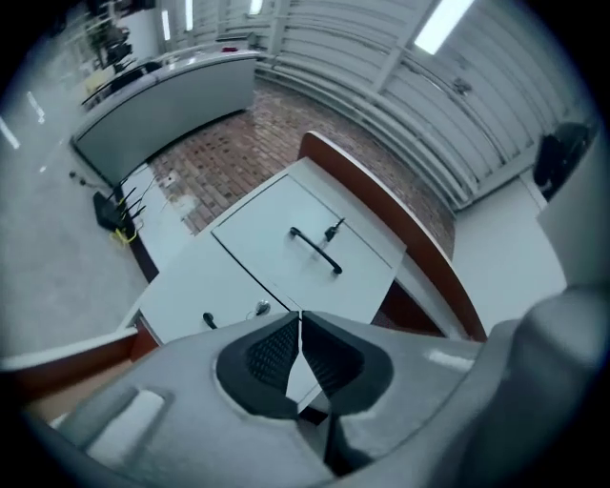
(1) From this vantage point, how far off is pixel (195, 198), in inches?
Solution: Around 30.8 in.
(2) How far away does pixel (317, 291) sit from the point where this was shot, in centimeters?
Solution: Around 22.8 cm.
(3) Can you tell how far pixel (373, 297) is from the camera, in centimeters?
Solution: Around 24.3 cm.
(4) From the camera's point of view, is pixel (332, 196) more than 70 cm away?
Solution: No.
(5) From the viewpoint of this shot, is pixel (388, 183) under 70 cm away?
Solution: No.
